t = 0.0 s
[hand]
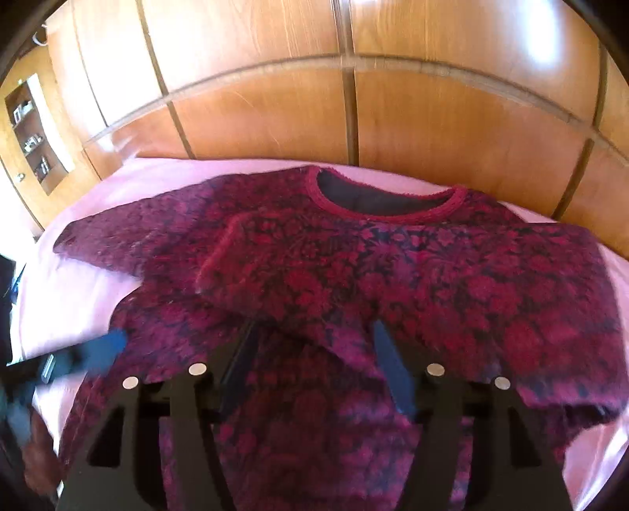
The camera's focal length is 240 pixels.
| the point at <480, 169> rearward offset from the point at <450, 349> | 5.5in. |
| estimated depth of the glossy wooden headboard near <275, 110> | 12.0in. |
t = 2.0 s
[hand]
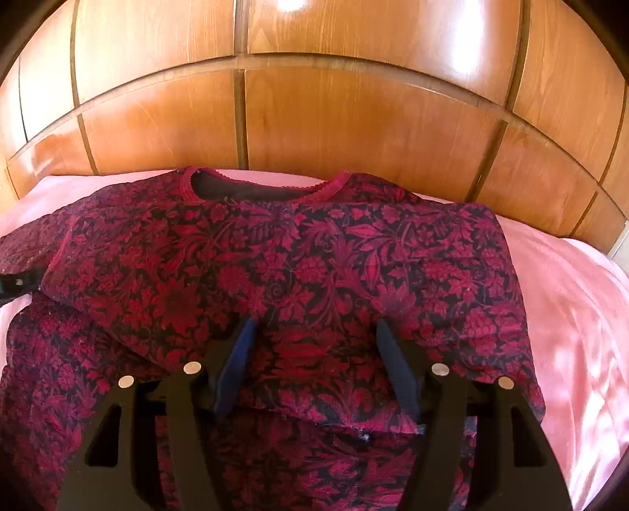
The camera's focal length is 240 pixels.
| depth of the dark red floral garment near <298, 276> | 5.4in. |
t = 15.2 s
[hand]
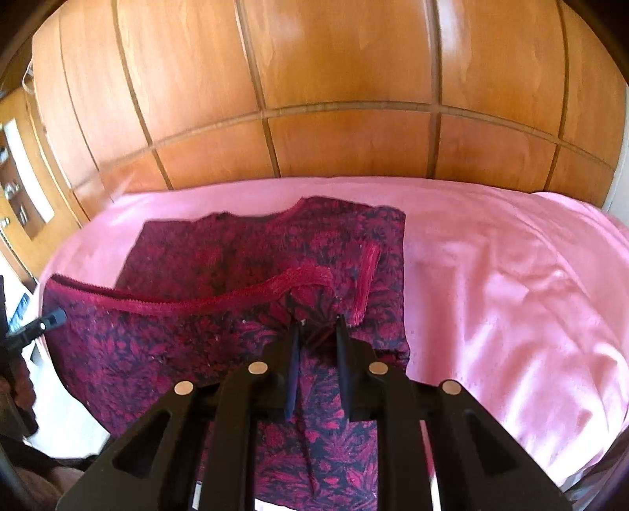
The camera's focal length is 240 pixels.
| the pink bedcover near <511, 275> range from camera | 10.7in. |
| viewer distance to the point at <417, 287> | 11.8in. |
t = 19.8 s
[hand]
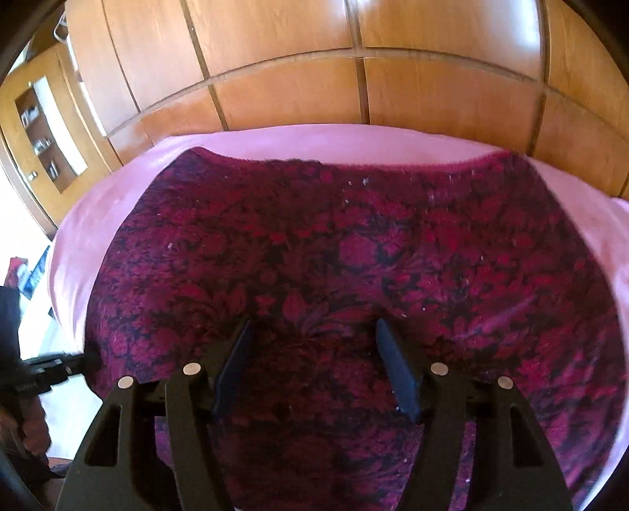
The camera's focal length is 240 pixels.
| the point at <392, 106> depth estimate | 16.1in. |
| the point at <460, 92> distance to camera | 12.8in. |
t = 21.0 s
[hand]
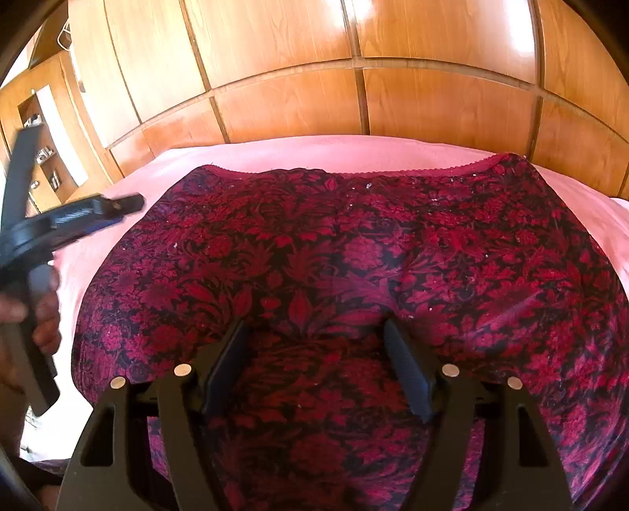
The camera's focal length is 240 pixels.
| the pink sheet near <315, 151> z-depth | 13.5in. |
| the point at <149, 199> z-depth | 17.2in. |
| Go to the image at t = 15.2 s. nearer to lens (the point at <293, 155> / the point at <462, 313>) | The point at <462, 313>. |
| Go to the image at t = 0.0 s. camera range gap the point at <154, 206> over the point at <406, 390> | 7.4in. |
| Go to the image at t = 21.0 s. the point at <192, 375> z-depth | 2.8in. |
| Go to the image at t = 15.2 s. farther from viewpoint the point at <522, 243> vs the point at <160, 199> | The point at <160, 199>. |
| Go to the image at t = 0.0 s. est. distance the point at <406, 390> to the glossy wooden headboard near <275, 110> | 14.5in. |
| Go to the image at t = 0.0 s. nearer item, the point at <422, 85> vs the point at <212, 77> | The point at <422, 85>. |
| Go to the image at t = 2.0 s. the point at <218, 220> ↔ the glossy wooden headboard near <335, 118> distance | 8.6in. |
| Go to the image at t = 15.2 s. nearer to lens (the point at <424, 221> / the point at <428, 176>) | The point at <424, 221>. |
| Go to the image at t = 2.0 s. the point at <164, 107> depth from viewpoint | 10.0in. |
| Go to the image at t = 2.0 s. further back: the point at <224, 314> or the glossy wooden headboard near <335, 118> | The glossy wooden headboard near <335, 118>. |
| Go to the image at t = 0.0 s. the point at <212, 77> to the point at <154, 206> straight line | 9.1in. |
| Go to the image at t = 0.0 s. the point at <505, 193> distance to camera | 10.5in. |
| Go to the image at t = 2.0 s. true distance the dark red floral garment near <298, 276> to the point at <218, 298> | 1.9in. |
